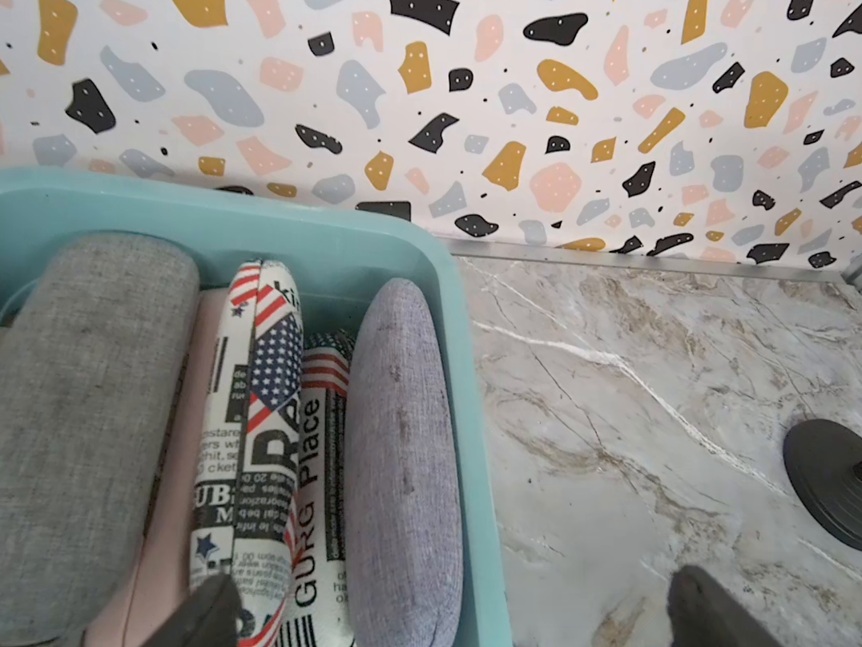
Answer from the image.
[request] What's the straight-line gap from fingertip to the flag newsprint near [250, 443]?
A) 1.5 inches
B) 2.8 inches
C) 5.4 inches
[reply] C
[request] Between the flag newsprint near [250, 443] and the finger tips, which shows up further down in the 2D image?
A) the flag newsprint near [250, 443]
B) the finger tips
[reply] B
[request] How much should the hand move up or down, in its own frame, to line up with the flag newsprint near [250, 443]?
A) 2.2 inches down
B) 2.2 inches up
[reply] A
